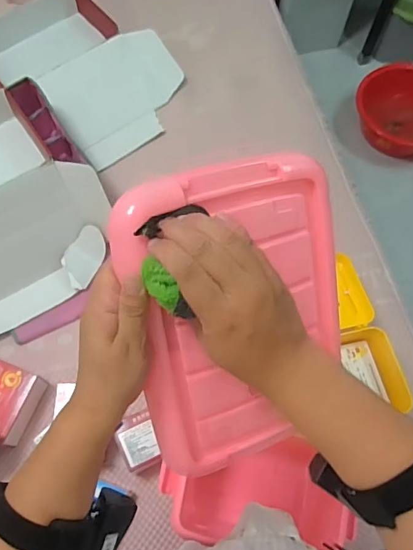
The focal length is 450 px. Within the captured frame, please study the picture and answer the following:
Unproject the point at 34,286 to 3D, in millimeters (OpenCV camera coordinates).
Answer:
(-375, 30, 968)

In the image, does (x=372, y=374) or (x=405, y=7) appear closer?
(x=372, y=374)

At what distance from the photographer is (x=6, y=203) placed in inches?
35.13

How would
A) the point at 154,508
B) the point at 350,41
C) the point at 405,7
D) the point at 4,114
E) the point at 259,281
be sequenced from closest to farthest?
the point at 259,281 → the point at 154,508 → the point at 4,114 → the point at 405,7 → the point at 350,41

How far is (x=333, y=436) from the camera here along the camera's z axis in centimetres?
30.9

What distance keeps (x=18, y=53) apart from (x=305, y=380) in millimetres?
1320

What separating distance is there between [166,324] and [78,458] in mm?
117

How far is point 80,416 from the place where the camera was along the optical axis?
322 millimetres

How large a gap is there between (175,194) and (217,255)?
0.06 metres

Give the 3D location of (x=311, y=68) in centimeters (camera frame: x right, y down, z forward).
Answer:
(44.4, -87.6, 207.3)

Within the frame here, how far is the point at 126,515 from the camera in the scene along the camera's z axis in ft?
1.18

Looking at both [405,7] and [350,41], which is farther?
[350,41]

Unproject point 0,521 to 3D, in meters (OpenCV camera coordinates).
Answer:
(-0.149, 0.179, 0.305)

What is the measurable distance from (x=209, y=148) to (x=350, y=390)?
3.175 ft

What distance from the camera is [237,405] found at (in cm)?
40.0

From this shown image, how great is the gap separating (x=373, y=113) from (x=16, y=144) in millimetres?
1383

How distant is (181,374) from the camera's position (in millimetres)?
359

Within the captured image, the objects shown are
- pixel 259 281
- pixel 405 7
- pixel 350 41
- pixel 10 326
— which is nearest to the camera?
pixel 259 281

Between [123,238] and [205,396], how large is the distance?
153 mm

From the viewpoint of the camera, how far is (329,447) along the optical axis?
0.31 meters

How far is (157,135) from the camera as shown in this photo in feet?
3.86

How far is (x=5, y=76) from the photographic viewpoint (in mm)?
1256

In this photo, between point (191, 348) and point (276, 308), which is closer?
point (276, 308)
